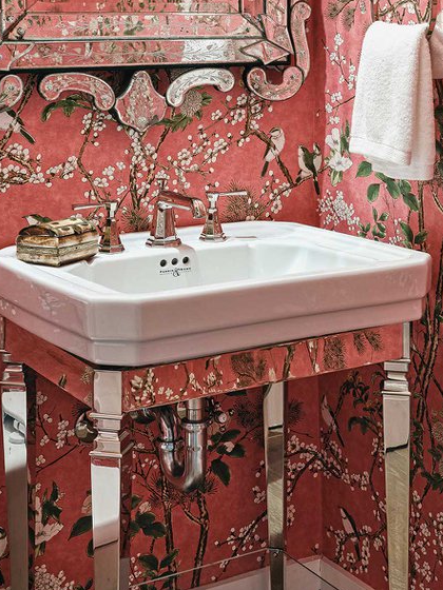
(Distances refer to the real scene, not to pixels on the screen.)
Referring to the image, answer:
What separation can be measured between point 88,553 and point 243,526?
0.35m

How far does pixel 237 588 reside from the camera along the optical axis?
2388mm

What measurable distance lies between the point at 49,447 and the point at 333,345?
2.06 feet

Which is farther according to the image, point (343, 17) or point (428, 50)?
point (343, 17)

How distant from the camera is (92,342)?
64.9 inches

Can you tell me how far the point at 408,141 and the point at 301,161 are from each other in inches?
18.3

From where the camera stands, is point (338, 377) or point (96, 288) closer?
point (96, 288)

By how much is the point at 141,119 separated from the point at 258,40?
30cm

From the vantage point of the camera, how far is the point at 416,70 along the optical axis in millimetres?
1834

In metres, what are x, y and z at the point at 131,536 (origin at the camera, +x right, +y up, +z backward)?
(-0.18, -0.47, -2.26)

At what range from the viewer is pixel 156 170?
2.14 metres

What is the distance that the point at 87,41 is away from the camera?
6.52 feet

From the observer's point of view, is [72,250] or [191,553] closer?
[72,250]

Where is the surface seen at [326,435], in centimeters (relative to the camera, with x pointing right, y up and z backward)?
(23, -30, -242)

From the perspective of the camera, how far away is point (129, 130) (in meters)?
2.09

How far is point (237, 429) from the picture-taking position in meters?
2.33

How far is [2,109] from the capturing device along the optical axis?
1959mm

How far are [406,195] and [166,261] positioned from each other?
1.57ft

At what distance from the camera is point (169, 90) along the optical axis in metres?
2.10

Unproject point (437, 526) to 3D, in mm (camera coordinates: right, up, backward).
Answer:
(405, -429, -2103)

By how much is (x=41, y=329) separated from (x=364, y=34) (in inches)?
34.0
